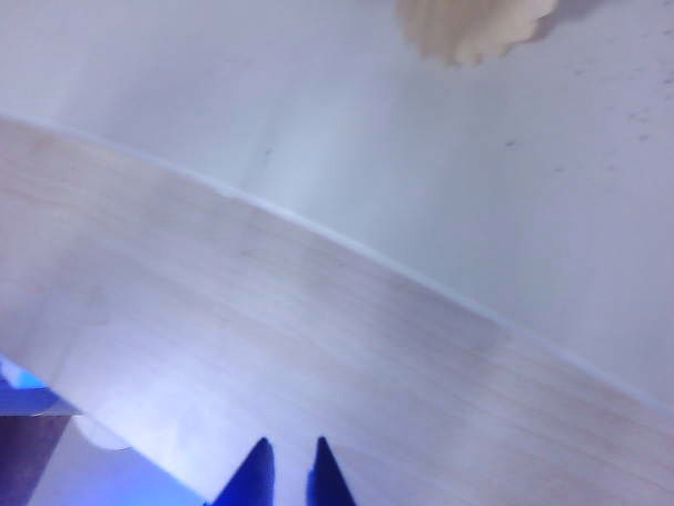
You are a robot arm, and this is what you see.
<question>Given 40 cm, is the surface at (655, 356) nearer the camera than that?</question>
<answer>Yes</answer>
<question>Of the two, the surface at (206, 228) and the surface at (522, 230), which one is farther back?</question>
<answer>surface at (206, 228)</answer>
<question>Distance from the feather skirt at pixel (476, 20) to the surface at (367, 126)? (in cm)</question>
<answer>6</answer>
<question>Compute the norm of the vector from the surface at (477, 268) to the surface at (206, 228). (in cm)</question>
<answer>18</answer>
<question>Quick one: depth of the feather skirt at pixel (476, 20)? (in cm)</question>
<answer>22</answer>
